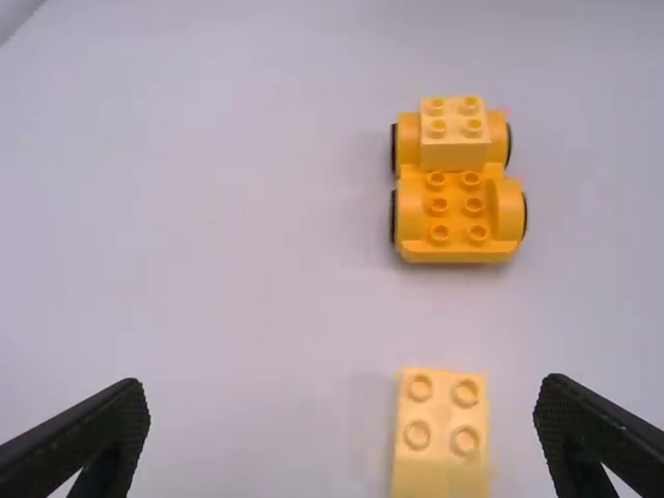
Query: Please identify which of the lighter yellow block @ (453,136) and the loose block @ (441,430) is nearest the camera.
Result: the loose block
Query: Please identify which of the spot at pixel (126,410) and the spot at pixel (595,369) is nearest the camera.
Result: the spot at pixel (126,410)
Query: Please identify which of the spot at pixel (321,474) and the spot at pixel (224,24) is nearest the camera.
Result: the spot at pixel (321,474)
Query: What's the camera depth reading for the spot at pixel (422,413), in metres?
Result: about 0.142 m
Query: I want to know how far the spot at pixel (612,477) is from the camera. Give it in metres.
Result: about 0.143 m
Query: How far from the camera would you say the spot at pixel (186,472) is, in metres?
Result: about 0.161 m
